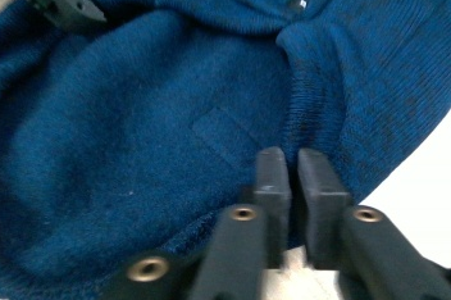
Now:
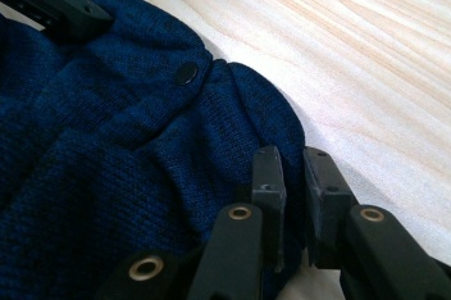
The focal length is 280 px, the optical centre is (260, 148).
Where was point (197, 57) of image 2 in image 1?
out of view
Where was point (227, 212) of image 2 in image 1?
on the gripper
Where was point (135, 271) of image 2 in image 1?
on the gripper
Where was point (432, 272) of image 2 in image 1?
on the gripper
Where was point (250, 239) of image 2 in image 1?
on the gripper
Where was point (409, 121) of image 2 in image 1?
out of view
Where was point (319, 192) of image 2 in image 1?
on the gripper
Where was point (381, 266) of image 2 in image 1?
on the gripper
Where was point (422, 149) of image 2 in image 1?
out of view
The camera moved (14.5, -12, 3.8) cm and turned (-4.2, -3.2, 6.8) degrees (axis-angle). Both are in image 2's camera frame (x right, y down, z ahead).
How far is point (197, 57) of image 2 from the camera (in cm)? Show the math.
Match in image 1: out of view, so can't triangulate
Depth ≈ 12.2 cm
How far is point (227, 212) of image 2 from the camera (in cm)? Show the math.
Match in image 1: it moves with the camera, so can't triangulate
Depth ≈ 6.8 cm
